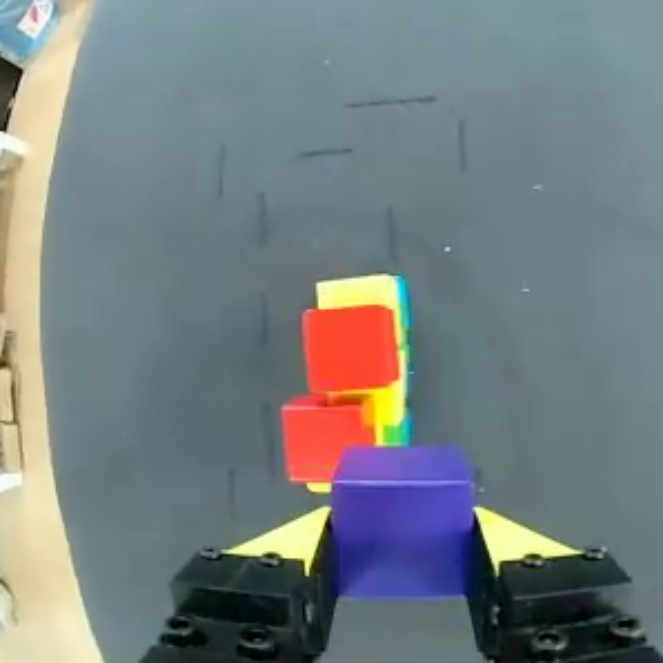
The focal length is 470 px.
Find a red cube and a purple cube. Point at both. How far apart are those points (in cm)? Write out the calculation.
Red cube: pixel (350, 343), depth ~ 16.6 cm
Purple cube: pixel (406, 499), depth ~ 9.7 cm
Difference in the image plane ~ 3.8 cm
Depth difference = 16.6 - 9.7 = 6.9 cm
Total distance = sqrt(difference in the image plane**2 + depth difference**2) = sqrt(3.8**2 + 6.9**2) = 7.9 cm
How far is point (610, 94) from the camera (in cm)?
26.7
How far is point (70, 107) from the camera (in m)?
0.30
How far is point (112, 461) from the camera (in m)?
0.30
